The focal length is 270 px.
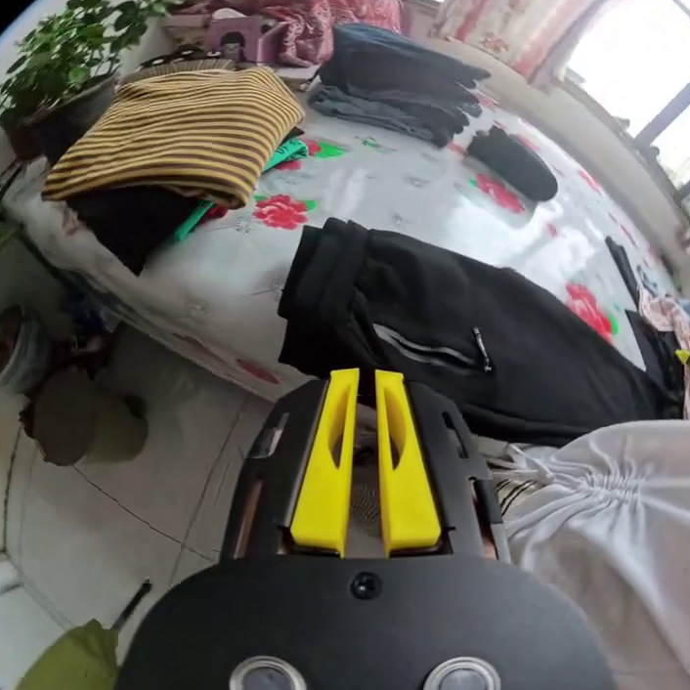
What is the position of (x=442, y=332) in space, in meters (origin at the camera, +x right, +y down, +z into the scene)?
(0.108, -0.015, 0.295)

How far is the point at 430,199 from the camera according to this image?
18.39 inches

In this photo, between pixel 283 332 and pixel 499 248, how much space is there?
16.98 inches

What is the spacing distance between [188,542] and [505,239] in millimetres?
1358

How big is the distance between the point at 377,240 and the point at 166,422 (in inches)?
41.05

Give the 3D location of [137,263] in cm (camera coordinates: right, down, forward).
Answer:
(-25.5, -10.4, 27.7)

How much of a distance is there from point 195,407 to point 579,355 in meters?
1.177

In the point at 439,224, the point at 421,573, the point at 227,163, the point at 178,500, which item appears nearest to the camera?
the point at 421,573

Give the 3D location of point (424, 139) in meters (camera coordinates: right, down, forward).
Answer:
(0.187, -0.530, 0.575)

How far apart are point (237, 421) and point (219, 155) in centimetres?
92.2

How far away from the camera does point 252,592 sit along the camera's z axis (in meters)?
0.040

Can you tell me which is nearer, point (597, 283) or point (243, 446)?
point (597, 283)

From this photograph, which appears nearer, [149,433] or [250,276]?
[250,276]

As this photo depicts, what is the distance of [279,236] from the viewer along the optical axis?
0.347 metres

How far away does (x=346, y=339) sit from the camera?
25.9cm

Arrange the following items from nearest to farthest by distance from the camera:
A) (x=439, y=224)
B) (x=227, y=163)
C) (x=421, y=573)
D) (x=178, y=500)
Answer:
(x=421, y=573), (x=227, y=163), (x=439, y=224), (x=178, y=500)

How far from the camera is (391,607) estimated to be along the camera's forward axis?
3.7cm

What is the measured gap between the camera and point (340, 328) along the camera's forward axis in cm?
26.0

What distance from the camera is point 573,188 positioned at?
0.838m

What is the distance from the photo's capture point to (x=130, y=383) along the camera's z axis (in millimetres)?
936

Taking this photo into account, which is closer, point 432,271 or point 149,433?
point 432,271

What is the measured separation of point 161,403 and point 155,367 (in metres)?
0.152

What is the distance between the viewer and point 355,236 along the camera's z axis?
302 millimetres
